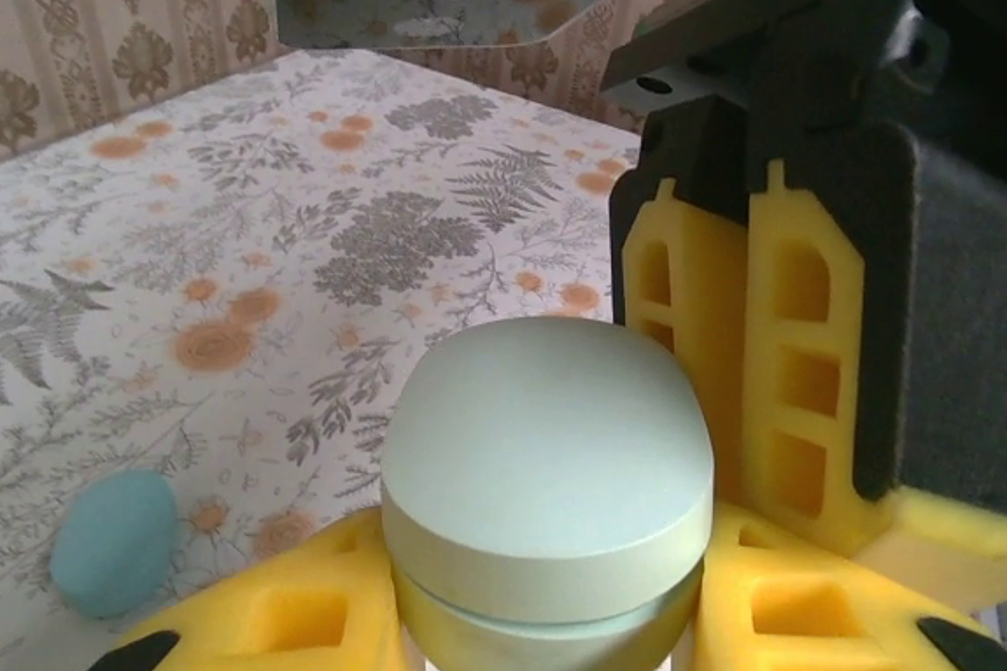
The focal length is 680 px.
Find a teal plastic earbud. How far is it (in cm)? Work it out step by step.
Position in the image: (114, 540)
Endpoints: (60, 528), (172, 556)
Size in pixels = sqrt((172 - 60)^2 + (556 - 528)^2) = 115 px
Real size ≈ 4.5 cm
Distance from the camera = focal length * real size / size in pixels = 680 * 4.5 / 115 = 26.6 cm
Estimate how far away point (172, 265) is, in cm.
45.5
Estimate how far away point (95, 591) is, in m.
0.262
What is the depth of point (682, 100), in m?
0.115
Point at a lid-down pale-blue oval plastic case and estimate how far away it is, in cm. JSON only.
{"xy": [545, 491], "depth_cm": 6.9}
